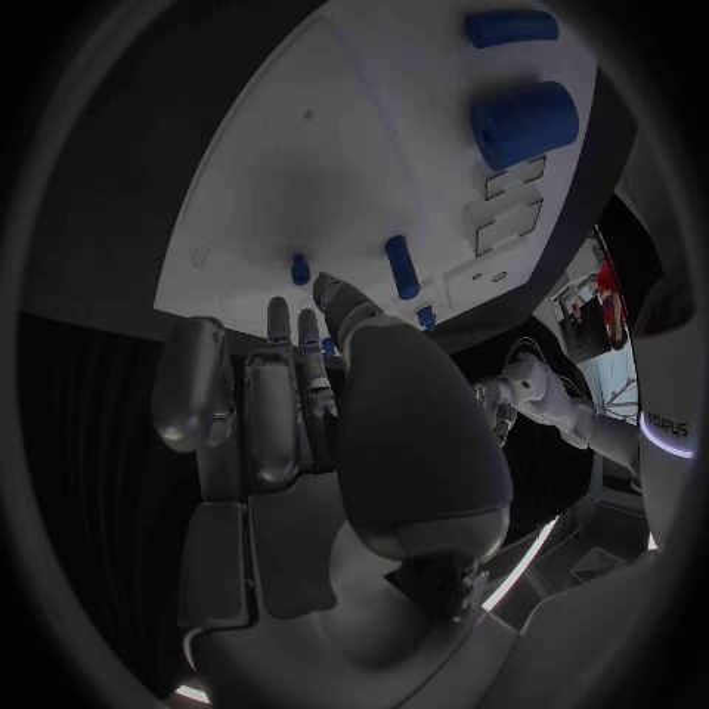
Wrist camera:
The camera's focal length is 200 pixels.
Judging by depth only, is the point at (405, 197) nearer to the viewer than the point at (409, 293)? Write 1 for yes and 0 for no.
1
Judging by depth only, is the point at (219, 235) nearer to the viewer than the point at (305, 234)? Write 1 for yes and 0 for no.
1
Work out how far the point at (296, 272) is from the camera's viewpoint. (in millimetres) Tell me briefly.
About 125 mm from the camera.
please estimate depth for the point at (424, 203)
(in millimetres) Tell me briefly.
Maybe 124 mm.
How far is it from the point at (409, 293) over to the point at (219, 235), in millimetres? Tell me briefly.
It comes to 124 mm.
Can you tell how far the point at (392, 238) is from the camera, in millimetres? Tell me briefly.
Somewhere near 134 mm.
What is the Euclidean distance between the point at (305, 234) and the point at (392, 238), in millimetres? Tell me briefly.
I'd say 63 mm.
